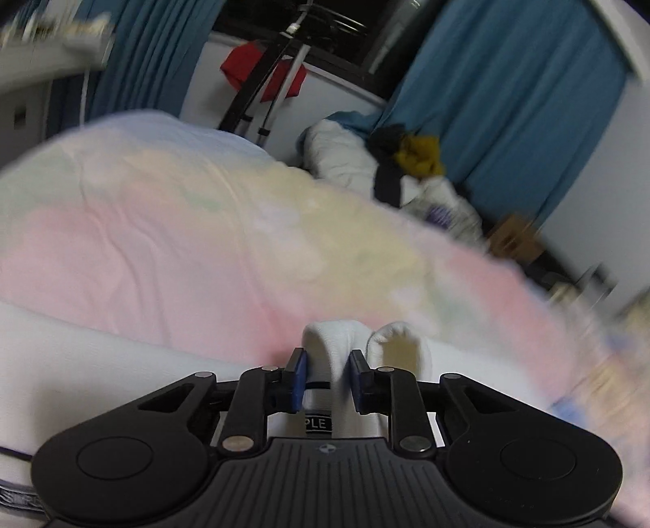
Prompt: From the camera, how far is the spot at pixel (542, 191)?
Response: around 170 cm

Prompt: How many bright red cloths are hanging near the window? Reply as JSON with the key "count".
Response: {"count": 1}

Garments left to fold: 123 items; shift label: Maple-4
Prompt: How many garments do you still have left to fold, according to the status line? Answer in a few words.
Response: 123 items

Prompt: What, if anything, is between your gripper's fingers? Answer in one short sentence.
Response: A fold of white fabric is between the fingers.

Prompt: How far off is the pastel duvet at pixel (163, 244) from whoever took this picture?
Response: around 23 cm

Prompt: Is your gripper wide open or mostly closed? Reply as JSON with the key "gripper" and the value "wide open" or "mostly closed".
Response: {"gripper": "mostly closed"}

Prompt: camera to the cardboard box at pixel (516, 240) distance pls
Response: around 156 cm

